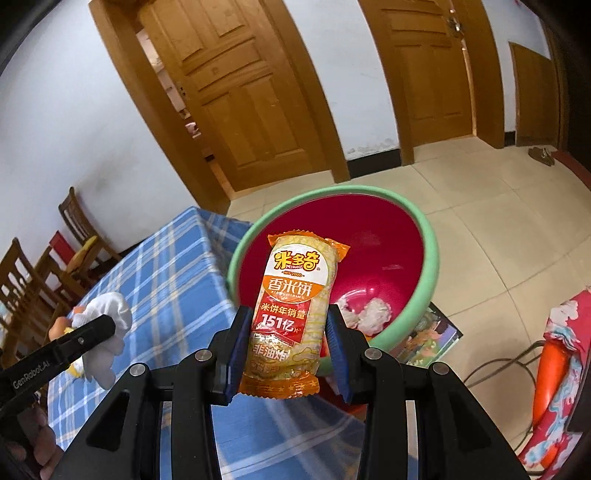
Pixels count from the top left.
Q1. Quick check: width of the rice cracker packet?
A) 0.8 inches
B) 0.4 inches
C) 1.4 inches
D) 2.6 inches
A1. C) 1.4 inches

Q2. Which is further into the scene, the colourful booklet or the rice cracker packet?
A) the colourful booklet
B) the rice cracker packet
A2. A) the colourful booklet

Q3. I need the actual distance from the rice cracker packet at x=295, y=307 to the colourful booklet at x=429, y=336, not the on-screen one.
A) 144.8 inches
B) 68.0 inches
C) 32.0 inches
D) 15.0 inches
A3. D) 15.0 inches

